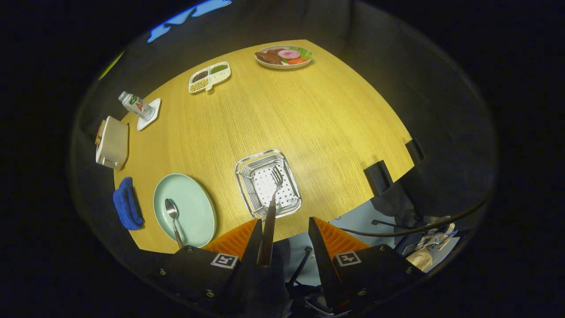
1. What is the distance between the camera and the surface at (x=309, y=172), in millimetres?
It's 277 millimetres away.
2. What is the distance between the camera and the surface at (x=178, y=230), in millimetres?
It's 228 millimetres away.
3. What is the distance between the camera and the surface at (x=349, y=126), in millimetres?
It's 311 millimetres away.
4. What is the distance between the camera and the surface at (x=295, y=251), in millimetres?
It's 899 millimetres away.
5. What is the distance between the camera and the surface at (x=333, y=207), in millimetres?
It's 254 millimetres away.
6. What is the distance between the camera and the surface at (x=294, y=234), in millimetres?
It's 239 millimetres away.
